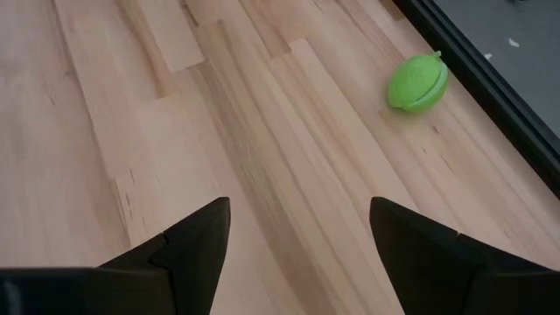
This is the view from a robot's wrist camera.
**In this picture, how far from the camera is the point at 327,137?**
29.4 cm

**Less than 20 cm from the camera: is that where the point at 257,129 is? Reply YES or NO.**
NO

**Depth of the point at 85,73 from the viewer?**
31.3 cm

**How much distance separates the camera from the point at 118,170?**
27.6 cm

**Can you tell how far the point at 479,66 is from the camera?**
31.1 cm

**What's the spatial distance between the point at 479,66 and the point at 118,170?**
39.7 cm

